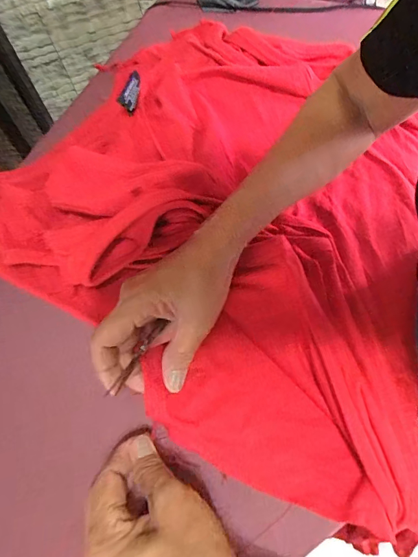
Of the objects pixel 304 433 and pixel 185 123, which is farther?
pixel 185 123

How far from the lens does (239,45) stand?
1.353ft

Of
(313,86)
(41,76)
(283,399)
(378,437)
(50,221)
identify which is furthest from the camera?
(41,76)

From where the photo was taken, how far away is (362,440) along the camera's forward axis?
293 millimetres

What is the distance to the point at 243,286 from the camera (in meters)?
0.349

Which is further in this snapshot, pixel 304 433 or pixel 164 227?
pixel 164 227

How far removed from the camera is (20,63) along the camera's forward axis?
2.448 ft

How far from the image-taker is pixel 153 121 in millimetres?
388

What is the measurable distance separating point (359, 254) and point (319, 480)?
0.642 ft

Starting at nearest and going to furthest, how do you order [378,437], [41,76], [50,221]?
[378,437] < [50,221] < [41,76]

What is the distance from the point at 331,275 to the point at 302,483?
0.163 meters

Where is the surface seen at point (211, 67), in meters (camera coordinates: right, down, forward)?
(0.003, -0.233, 0.382)

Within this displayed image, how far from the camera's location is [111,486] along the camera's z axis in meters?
0.260

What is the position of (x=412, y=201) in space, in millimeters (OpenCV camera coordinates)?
(223, -86, 393)

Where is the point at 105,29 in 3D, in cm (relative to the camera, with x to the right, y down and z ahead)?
(-22.3, -53.6, 73.8)

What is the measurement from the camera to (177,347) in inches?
11.36

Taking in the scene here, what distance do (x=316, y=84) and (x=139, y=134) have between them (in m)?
0.226

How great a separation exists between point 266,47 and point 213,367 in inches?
14.44

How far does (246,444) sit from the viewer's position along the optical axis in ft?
1.010

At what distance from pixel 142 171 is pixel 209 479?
270 mm

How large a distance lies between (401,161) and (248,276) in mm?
241

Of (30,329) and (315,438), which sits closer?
(315,438)

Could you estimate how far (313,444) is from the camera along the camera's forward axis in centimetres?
31.1
